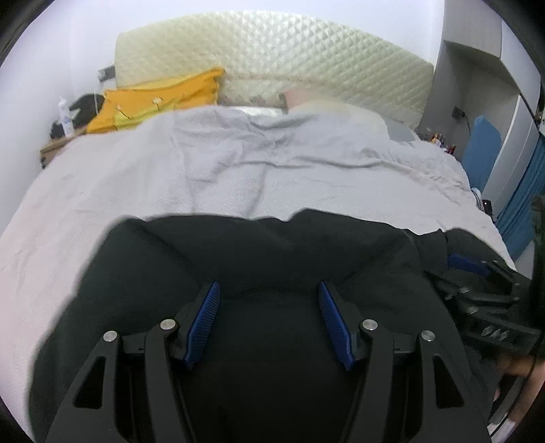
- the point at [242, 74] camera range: 75.8 cm.
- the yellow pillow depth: 65.7 cm.
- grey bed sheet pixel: [204, 177]
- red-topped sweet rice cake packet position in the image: Not in view.
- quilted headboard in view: Yep.
